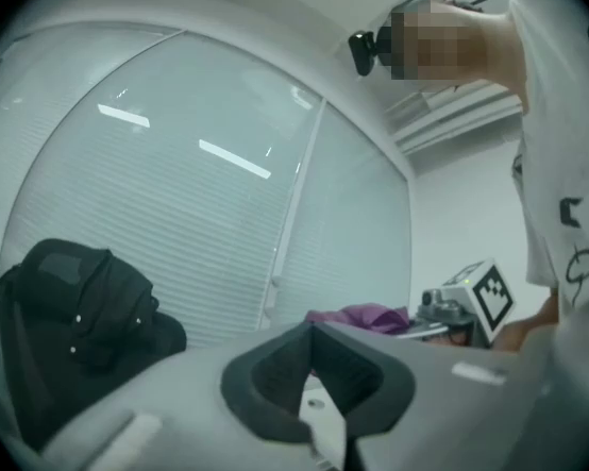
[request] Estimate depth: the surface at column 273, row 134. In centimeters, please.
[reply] 68.5 cm
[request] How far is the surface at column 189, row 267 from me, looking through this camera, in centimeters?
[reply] 44.5 cm
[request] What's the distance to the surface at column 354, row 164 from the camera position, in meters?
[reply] 0.949 m
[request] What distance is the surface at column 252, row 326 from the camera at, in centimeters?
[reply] 49.7 cm
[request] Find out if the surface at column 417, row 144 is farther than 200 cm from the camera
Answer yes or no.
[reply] No
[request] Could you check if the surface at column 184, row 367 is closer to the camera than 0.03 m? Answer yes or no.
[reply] No
